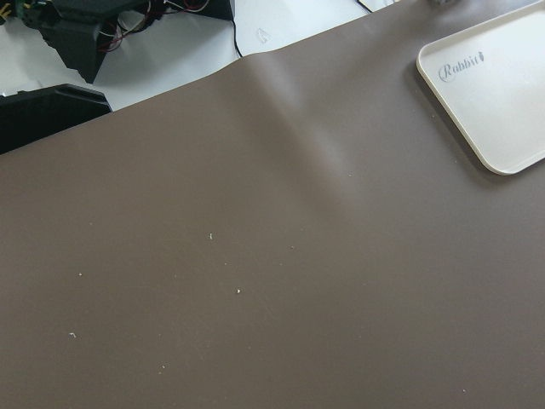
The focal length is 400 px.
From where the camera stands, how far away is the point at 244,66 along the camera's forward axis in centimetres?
53.7

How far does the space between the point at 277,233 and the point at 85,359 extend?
244 mm

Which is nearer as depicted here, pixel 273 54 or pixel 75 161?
pixel 75 161

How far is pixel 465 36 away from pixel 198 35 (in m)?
0.425

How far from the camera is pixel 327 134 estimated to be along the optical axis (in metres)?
0.521

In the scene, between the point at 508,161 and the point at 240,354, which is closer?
the point at 240,354

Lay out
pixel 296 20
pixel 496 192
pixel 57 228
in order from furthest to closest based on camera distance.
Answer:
pixel 296 20 → pixel 496 192 → pixel 57 228

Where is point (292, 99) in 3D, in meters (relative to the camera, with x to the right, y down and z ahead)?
(0.026, -0.144, 0.531)

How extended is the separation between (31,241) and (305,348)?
0.327 metres

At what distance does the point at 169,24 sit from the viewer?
0.676m

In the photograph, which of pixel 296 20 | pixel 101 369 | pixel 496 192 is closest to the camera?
pixel 101 369

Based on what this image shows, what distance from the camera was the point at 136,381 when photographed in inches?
16.06

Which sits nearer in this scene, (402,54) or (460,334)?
(460,334)

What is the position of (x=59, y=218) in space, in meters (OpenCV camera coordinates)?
(-0.244, 0.014, 0.451)

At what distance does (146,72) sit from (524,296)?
62.5cm

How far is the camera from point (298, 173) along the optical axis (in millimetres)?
499

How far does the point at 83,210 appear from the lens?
0.457m

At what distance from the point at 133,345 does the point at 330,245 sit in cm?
24.5

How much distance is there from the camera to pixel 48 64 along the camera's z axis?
0.625 meters

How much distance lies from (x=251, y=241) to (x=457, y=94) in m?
0.362

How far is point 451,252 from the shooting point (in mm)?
487

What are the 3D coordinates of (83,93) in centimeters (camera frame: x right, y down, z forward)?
(-22.6, -13.5, 47.2)

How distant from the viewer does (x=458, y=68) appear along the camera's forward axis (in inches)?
22.61
